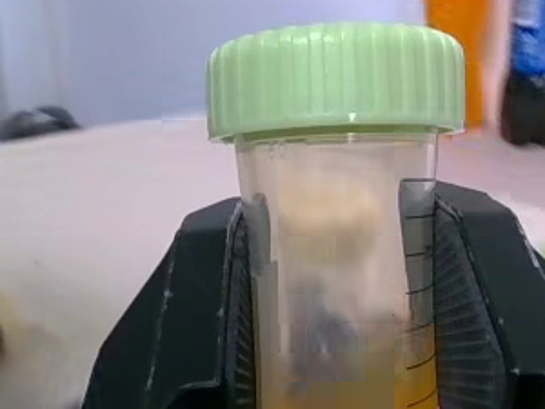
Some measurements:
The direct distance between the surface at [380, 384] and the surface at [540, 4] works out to fifty-eight centimetres.
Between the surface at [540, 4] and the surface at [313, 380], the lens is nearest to the surface at [313, 380].
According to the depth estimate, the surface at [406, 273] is nine centimetres from the camera.
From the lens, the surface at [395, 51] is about nine centimetres away.
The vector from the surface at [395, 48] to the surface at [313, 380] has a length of four centimetres.
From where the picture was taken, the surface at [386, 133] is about nine centimetres away.
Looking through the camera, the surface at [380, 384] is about nine centimetres away.
